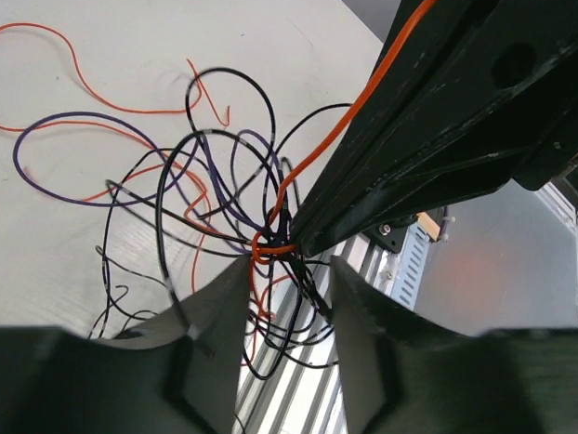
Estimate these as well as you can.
The difference in camera distance, the spot at (x=532, y=168) minus the spot at (x=469, y=99), is 34 millimeters.
The distance of the spot at (x=469, y=99) from the spot at (x=89, y=51) is about 345 millimeters.
In this image, the depth of the spot at (x=84, y=127) is roughly 302 millimeters.
When the spot at (x=89, y=51) and the spot at (x=50, y=158) are compared by camera distance, the farther is the spot at (x=89, y=51).
Relative to the camera, the spot at (x=463, y=138) sits at a depth of 109 millimeters.
The distance from the camera to the spot at (x=127, y=285) is 280 millimeters.
